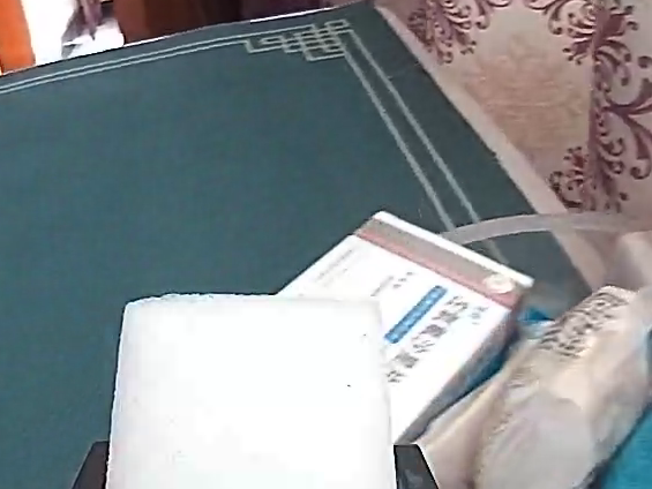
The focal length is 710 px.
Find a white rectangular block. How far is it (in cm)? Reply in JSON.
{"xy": [253, 484], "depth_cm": 10.0}
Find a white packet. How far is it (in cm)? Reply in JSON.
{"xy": [586, 376], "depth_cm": 17.7}
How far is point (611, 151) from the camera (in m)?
0.278
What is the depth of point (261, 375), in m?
0.111
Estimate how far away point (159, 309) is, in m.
0.117
